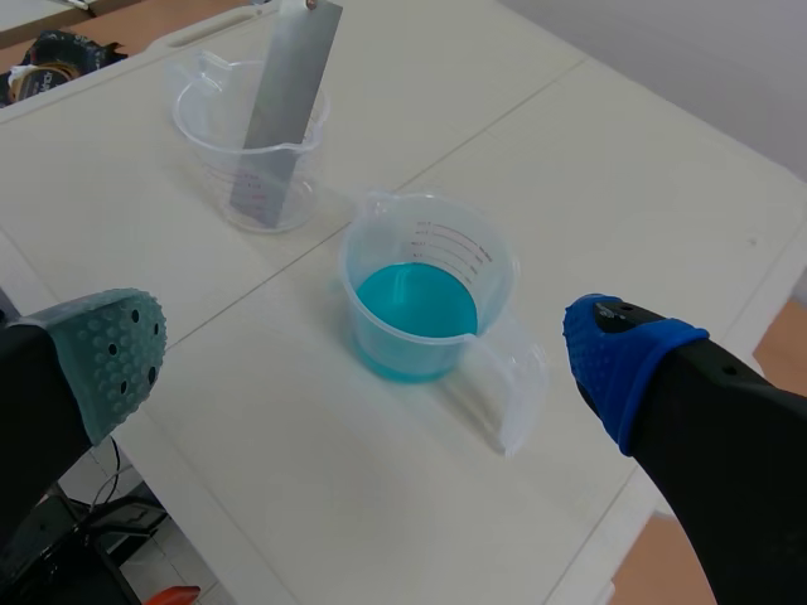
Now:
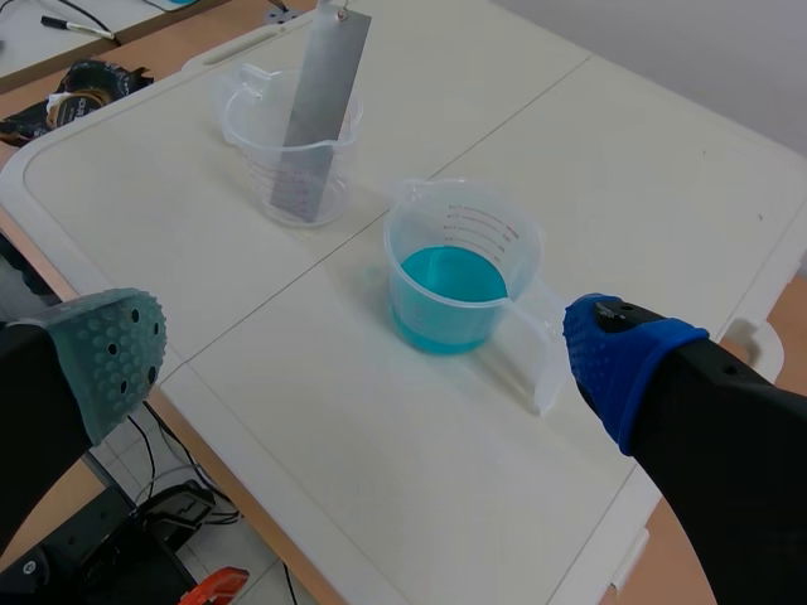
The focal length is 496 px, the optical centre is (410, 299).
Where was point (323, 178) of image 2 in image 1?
[283, 183]
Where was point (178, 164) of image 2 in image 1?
[133, 156]
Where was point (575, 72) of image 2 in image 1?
[568, 75]
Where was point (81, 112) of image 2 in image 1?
[45, 87]
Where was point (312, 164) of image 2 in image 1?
[272, 167]
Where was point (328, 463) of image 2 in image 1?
[271, 500]
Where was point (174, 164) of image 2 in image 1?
[128, 156]
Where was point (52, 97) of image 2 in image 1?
[15, 69]
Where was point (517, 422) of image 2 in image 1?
[481, 461]
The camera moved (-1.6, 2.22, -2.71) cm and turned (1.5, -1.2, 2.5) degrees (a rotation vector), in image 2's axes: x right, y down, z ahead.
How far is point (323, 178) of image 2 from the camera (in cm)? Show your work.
Same point in image 1: (283, 183)
Lens distortion: small
Without the rotation = (283, 183) rotated by (-1.5, 1.2, -2.5) degrees = (290, 203)
Shift in x = 290 - 323 = -33 px
Pixels from centre = 290 - 410 = -120 px
Depth = (focal length * move right - pixels from centre * move ahead) / shift = (496 * (-1.6) - (-120) * (-2.71)) / (-33) = (-793.6 - 325.2) / (-33) = -1118.8 / (-33) = 33.9 cm
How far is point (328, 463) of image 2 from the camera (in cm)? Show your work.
Same point in image 1: (271, 500)
Lens distortion: small
Without the rotation = (271, 500) rotated by (-1.5, 1.2, -2.5) degrees = (290, 520)
Shift in y = 520 - 463 = 57 px
Pixels from centre = 520 - 299 = 221 px
Depth = (focal length * move down - pixels from centre * move ahead) / shift = (496 * 2.22 - 221 * (-2.71)) / 57 = (1101.12 - (-598.91)) / 57 = 1700.03 / 57 = 29.8 cm
